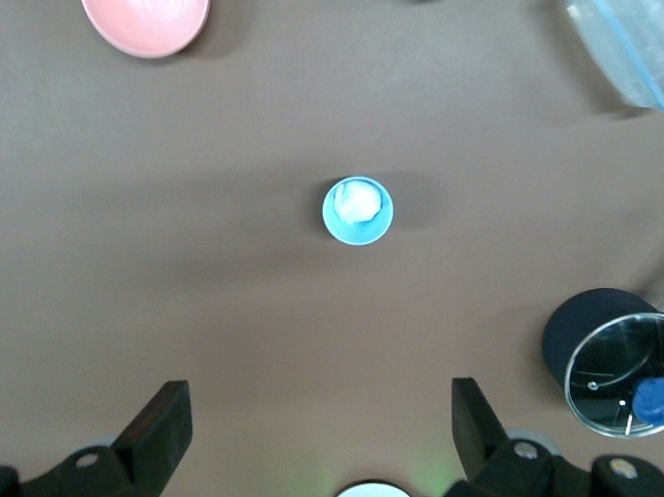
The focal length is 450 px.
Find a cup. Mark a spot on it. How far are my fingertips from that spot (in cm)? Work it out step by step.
Where the fingertips would meet: at (322, 385), depth ≈ 16.4 cm
Cup: at (357, 204), depth ≈ 54.1 cm
Forward = object depth - fingertip depth = 54.1 - 16.4 = 37.7 cm
Right of the fingertips ≈ 1.8 cm
Down from the fingertips ≈ -8.2 cm
Straight-line distance = √(forward² + right² + down²) = √(37.7² + 1.8² + (-8.2)²) = 38.6 cm
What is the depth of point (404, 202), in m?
0.567
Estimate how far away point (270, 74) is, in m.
0.526
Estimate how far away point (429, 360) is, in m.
0.629
